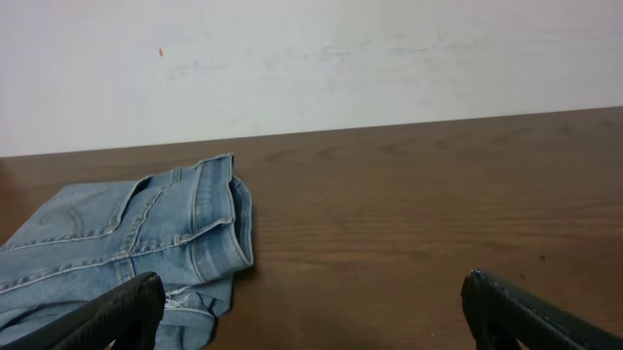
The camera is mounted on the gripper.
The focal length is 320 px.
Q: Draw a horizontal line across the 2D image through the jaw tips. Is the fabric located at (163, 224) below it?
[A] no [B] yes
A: A
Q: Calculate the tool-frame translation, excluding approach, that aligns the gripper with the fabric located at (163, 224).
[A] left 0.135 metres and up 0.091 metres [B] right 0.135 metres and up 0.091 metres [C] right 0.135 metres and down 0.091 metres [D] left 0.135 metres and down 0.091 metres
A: D
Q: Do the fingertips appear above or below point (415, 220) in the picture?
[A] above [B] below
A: B
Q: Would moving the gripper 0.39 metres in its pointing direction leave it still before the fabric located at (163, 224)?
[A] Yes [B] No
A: B
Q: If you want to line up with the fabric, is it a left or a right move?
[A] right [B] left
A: B
